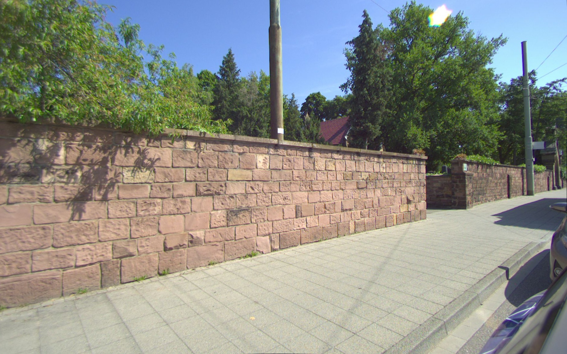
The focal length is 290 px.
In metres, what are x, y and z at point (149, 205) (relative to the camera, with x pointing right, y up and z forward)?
(-1.73, -0.40, 3.89)

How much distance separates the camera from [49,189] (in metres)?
3.19

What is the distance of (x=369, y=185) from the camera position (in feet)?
23.8

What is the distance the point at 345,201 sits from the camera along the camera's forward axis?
6586mm

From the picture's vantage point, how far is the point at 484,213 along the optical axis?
10801mm

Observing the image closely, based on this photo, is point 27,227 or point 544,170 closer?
point 27,227

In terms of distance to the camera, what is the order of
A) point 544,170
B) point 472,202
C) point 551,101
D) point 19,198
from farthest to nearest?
point 551,101, point 544,170, point 472,202, point 19,198

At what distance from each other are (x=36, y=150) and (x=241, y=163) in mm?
2599

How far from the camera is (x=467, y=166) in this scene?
12.7m

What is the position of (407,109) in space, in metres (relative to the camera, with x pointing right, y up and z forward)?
(11.90, 5.77, 27.25)

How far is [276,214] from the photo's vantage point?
530 cm

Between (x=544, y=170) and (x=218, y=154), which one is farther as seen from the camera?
(x=544, y=170)

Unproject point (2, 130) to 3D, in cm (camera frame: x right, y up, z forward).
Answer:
(-278, 42, 293)

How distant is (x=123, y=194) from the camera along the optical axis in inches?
145

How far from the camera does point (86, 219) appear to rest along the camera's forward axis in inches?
135

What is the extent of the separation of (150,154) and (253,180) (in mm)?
1728

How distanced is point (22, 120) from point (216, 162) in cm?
229

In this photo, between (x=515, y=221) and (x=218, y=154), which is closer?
(x=218, y=154)

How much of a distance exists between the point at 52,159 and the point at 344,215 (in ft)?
17.3

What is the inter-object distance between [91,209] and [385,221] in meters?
6.59

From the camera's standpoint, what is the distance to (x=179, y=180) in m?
4.15

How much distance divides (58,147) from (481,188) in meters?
16.2

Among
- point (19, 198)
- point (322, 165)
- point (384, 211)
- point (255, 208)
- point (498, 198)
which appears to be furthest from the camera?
point (498, 198)
